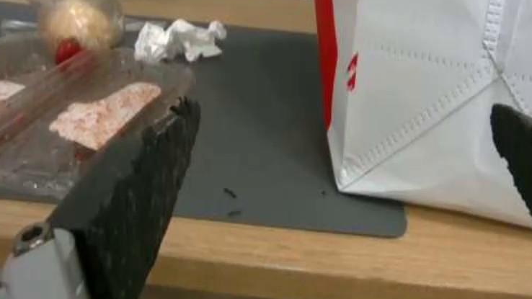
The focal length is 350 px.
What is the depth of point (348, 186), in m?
0.289
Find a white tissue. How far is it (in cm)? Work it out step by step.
Location: (157, 43)
Edges: (135, 42), (222, 38)
Size in pixels = √((222 − 135)² + (42 − 38)²) = 87 px
Real size ≈ 12.2 cm
Distance = focal length × real size / size in pixels = 350 × 12.2 / 87 = 49.1 cm
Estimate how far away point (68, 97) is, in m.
0.355
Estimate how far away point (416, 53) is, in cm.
24.8
